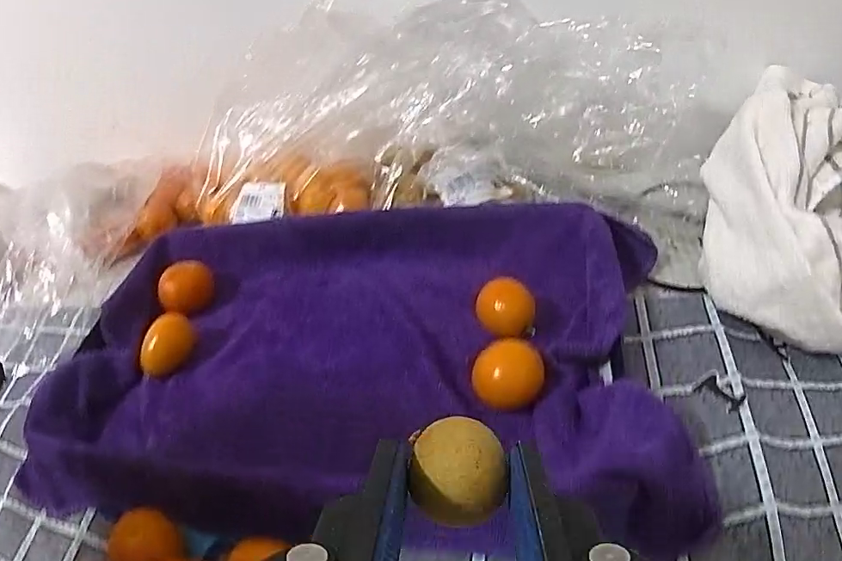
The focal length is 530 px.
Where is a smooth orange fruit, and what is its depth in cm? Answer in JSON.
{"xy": [506, 375], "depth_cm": 24.4}
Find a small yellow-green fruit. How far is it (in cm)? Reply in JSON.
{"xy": [457, 472], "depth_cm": 10.9}
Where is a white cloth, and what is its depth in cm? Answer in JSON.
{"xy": [797, 251], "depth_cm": 23.3}
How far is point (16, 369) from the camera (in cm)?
32.5
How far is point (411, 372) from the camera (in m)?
0.280
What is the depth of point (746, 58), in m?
0.392
